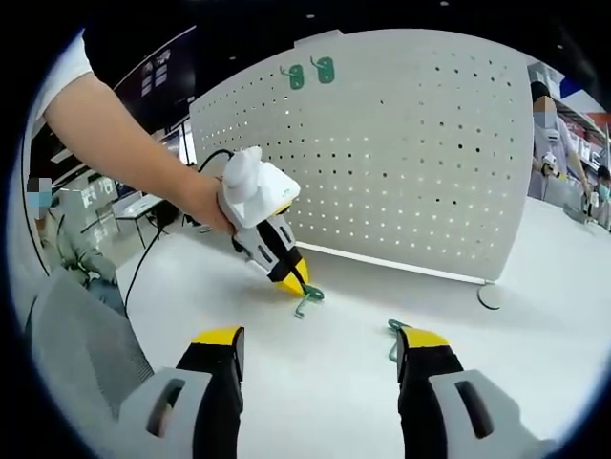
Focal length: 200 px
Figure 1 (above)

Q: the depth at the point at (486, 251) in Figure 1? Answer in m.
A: Around 0.226 meters.
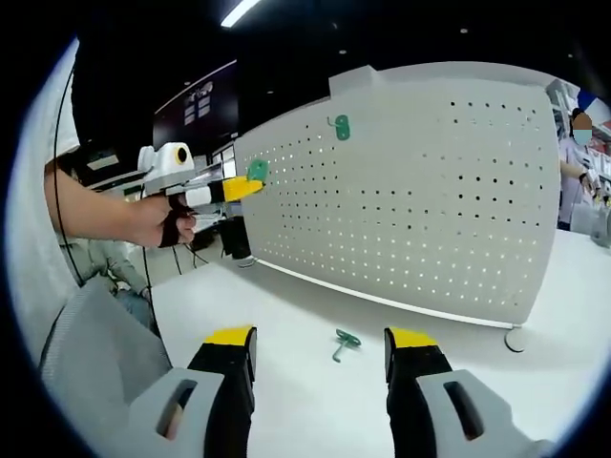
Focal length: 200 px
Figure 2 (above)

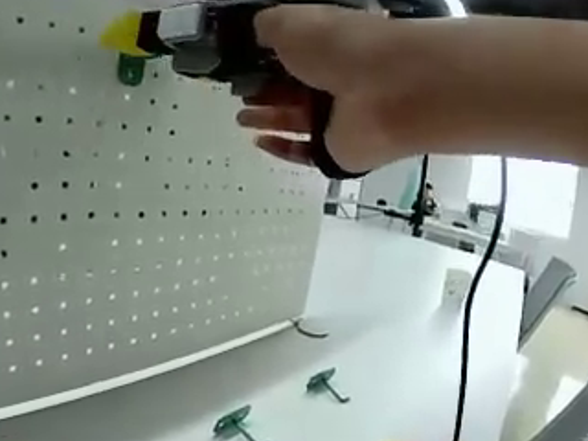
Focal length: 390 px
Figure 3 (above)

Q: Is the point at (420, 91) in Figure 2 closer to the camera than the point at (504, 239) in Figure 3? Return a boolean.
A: True
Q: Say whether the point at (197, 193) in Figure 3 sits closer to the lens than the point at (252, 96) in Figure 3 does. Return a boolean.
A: False
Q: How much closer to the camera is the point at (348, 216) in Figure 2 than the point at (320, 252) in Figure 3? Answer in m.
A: 0.837 meters.
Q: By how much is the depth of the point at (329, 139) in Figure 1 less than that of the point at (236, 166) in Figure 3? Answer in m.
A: 0.147 meters.
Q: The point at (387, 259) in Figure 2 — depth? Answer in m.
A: Around 0.325 meters.
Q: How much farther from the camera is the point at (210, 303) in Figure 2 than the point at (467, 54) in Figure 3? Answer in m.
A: 0.267 meters.
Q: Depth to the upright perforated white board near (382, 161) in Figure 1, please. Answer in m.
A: Around 0.256 meters.
